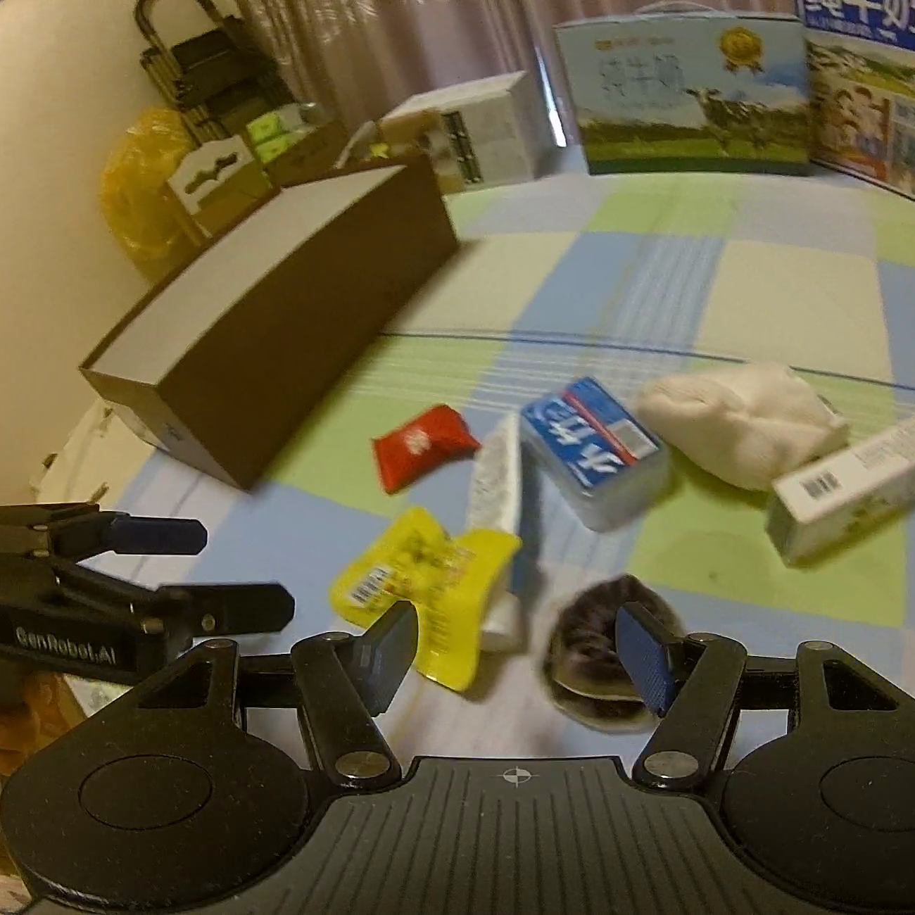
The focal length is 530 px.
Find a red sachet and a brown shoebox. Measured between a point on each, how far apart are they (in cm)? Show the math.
Red sachet: at (437, 436), depth ~ 33.0 cm
Brown shoebox: at (237, 344), depth ~ 33.4 cm
Gap in the image plane ~ 16.7 cm
Depth gap = 33.4 - 33.0 = 0.4 cm
Straight-line distance = sqrt(gap in the image plane**2 + depth gap**2) = sqrt(16.7**2 + 0.4**2) = 16.7 cm
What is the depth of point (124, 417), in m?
0.415
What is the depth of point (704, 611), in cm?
23.9
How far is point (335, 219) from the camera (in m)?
0.375
